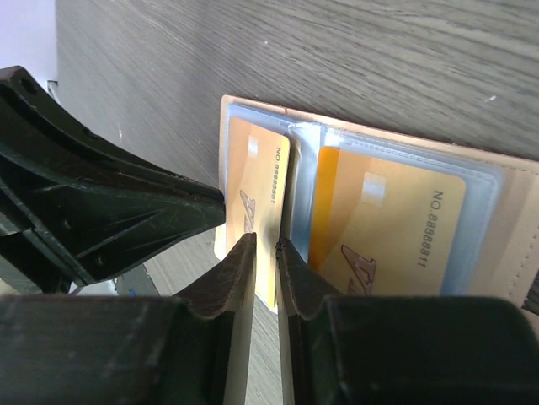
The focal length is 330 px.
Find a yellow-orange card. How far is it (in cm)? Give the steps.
Location: (386, 215)
Edges: (313, 214), (450, 245)
Size in pixels = sqrt((450 - 313)^2 + (245 - 214)^2) = 140 px
Actual size: about 5.4 cm
Distance = focal length * actual size / size in pixels = 330 * 5.4 / 140 = 12.7 cm
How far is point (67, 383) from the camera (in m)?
0.029
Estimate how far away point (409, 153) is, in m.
0.110
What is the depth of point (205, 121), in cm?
21.4
